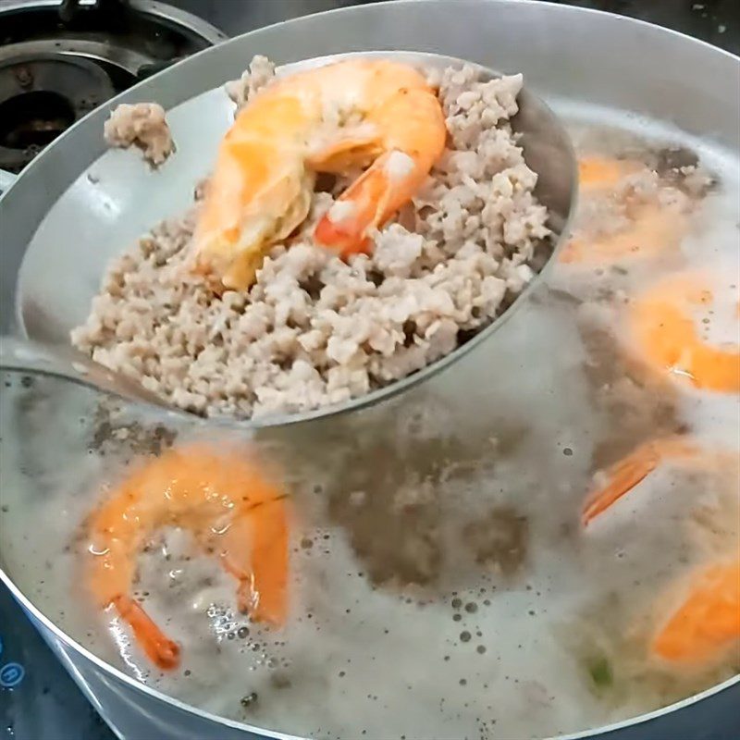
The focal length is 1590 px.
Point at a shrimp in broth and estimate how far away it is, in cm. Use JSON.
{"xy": [210, 520], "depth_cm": 38.6}
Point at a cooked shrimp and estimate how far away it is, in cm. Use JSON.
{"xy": [311, 146], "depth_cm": 39.3}
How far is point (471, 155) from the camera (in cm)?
39.8
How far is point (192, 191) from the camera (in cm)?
43.2
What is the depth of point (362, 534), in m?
0.383
